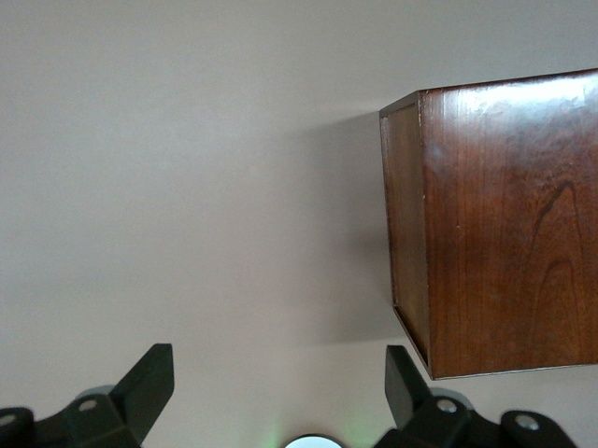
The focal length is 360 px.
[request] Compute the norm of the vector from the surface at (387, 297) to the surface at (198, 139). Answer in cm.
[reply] 42.6cm
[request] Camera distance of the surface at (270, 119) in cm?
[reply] 58.9cm
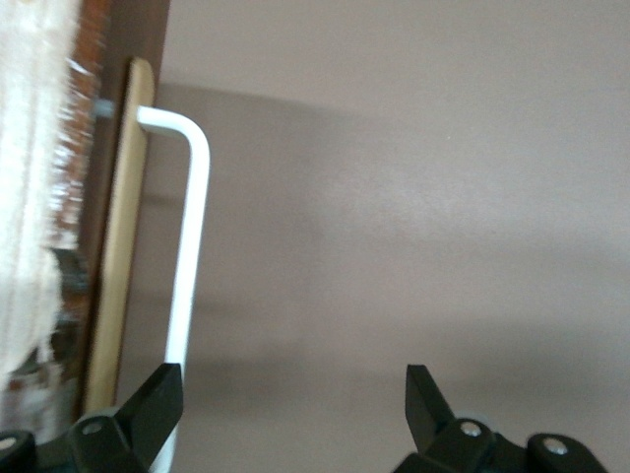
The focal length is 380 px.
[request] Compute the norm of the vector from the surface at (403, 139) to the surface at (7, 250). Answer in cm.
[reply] 27.8cm
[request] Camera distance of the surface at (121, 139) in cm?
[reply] 14.3cm
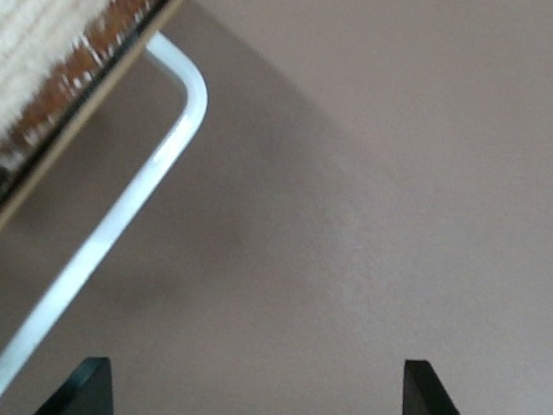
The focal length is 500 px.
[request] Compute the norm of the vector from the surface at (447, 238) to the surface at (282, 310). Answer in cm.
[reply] 13.5cm
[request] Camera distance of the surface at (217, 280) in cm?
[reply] 32.1cm
